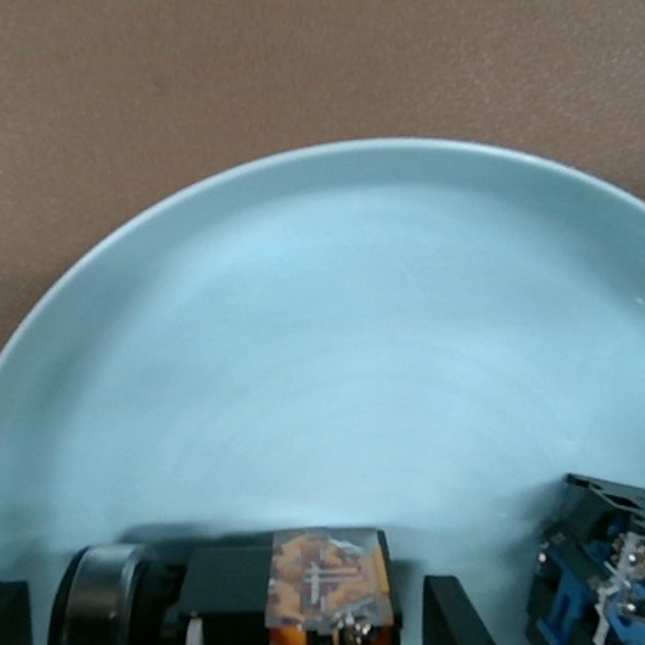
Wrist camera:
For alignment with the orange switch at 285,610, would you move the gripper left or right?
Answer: Right.
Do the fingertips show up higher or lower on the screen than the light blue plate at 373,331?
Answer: Lower.
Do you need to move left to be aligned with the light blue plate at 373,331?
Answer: Nope.
